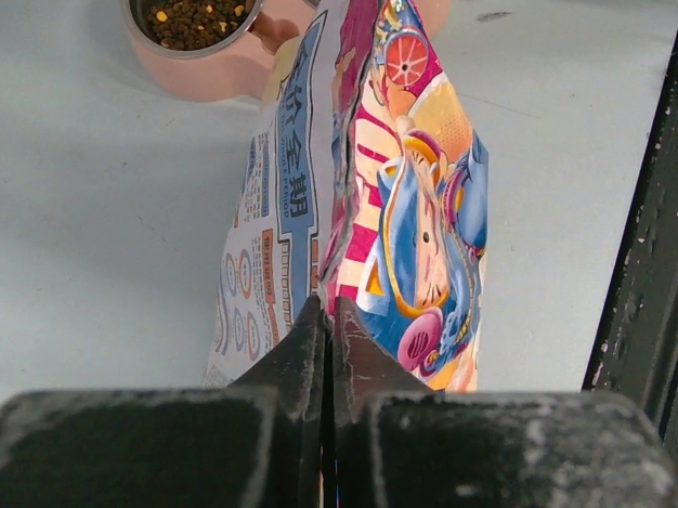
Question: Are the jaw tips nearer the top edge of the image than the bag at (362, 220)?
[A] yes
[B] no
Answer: [B]

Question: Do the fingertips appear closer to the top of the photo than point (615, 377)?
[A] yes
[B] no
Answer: [A]

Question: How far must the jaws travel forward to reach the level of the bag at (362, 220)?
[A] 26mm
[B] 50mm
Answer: [A]

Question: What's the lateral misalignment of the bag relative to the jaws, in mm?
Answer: Right: 11mm

